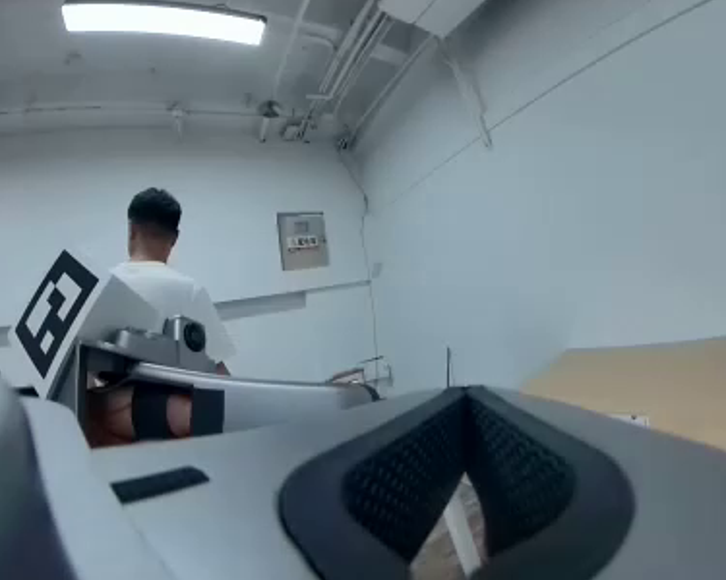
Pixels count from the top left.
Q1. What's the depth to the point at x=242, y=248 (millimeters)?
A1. 2664

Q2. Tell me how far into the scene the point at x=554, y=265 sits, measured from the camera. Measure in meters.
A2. 1.250

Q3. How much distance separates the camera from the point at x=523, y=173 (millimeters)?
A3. 1314

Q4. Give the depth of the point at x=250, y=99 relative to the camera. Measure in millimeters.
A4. 2365

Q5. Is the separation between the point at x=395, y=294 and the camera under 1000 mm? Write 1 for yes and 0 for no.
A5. 0

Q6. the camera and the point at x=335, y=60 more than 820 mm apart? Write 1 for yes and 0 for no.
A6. 1

